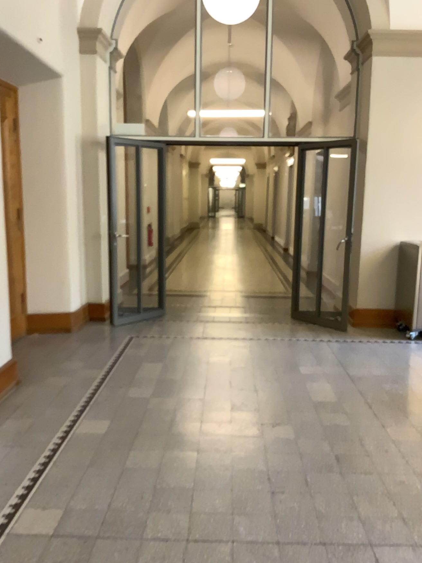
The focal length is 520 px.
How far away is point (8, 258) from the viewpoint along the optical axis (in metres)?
4.63

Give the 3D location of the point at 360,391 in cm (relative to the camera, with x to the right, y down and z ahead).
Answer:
(116, 85, 403)

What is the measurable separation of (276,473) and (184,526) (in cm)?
66

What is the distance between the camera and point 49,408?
12.0 feet

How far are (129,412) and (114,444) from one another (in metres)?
0.46

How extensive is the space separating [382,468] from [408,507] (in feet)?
1.18

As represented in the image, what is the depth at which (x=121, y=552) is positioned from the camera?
2.20 m

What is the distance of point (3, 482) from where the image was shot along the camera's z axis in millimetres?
2701

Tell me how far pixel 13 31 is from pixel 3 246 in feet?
5.42

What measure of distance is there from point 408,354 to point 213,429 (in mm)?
2392

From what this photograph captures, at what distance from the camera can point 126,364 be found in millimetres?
4605

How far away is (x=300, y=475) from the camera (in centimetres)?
281

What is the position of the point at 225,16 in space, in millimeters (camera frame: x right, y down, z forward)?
(120, -2170, 4234)

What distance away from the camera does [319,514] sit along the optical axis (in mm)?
2468

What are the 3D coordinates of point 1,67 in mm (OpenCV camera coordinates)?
(-1716, -1749, 4224)

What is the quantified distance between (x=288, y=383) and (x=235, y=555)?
208 centimetres

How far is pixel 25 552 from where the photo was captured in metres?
2.19

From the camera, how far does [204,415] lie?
358 cm
